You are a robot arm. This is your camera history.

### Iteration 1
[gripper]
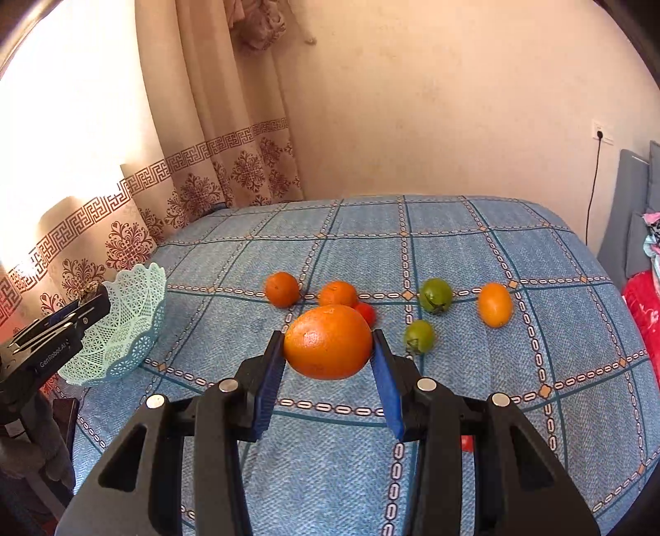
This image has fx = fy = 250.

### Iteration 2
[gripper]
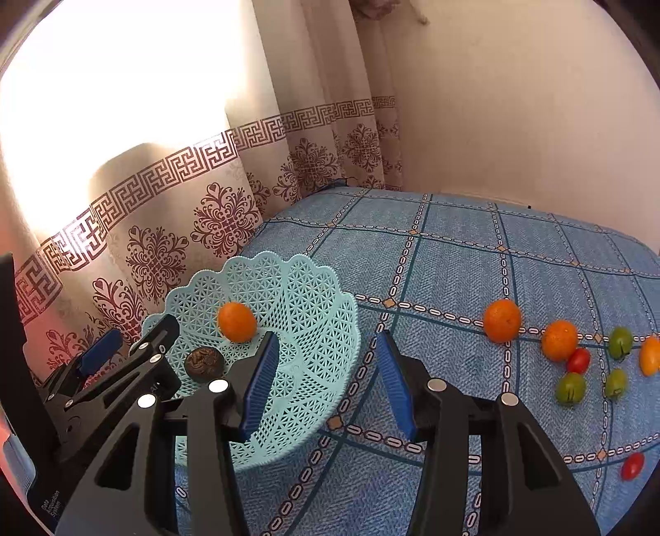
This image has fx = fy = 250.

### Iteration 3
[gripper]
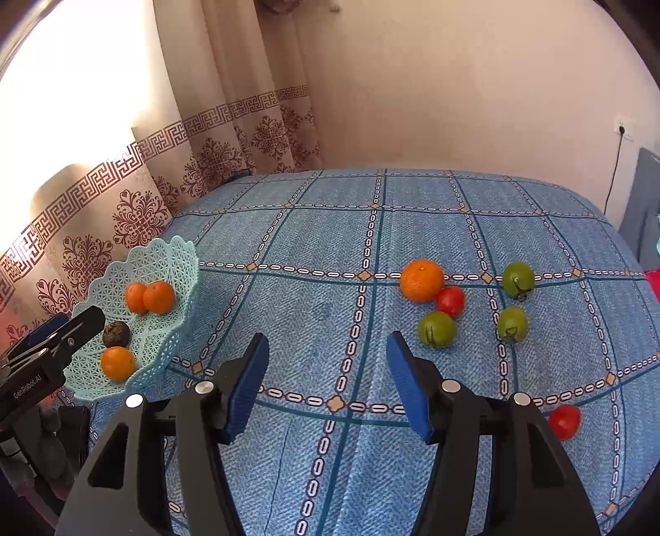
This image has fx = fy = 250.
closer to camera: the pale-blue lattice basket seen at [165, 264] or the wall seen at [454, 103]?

pale-blue lattice basket

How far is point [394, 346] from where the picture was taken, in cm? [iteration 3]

10.7

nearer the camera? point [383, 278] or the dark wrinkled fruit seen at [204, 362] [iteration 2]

dark wrinkled fruit seen at [204, 362]

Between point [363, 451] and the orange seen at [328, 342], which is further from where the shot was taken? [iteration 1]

point [363, 451]

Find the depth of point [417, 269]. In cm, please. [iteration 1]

28.8

